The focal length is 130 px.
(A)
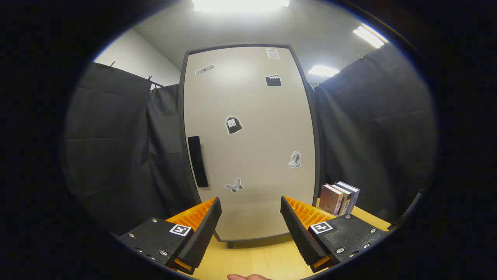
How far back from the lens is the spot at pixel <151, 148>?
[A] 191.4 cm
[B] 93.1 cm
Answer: B
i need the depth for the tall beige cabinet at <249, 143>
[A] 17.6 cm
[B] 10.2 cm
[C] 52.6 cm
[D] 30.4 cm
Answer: D
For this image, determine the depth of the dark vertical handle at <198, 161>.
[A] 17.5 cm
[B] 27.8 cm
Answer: B
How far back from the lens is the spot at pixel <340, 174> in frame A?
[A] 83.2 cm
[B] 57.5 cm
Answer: A
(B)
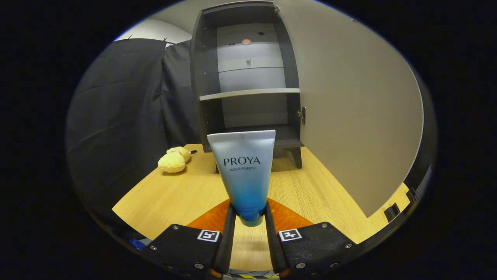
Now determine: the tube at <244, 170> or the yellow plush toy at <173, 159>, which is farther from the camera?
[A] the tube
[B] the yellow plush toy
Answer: B
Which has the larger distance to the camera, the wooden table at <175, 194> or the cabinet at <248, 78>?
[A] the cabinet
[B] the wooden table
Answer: A
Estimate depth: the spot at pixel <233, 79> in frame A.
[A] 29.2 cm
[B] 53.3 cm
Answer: A
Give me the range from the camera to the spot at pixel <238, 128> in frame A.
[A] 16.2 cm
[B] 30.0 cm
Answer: B
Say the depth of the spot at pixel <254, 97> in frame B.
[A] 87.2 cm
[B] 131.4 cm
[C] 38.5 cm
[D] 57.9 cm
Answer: D
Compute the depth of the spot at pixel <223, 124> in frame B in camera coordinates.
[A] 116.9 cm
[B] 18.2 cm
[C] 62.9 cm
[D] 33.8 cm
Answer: C
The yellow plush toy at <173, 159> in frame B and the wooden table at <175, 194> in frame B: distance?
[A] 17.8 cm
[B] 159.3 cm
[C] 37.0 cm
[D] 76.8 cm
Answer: A
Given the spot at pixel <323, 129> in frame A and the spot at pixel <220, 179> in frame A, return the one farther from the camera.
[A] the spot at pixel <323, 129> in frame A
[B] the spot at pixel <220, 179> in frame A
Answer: A
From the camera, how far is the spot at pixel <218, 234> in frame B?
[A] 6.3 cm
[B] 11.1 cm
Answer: A
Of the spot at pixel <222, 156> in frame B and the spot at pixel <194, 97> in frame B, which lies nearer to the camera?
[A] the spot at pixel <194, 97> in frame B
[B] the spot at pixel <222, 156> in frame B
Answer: B
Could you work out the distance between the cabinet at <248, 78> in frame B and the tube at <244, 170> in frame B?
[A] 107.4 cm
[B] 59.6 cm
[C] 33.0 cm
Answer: B
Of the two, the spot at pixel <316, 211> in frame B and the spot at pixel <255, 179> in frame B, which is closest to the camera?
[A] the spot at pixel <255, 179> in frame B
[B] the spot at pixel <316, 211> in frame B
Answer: A
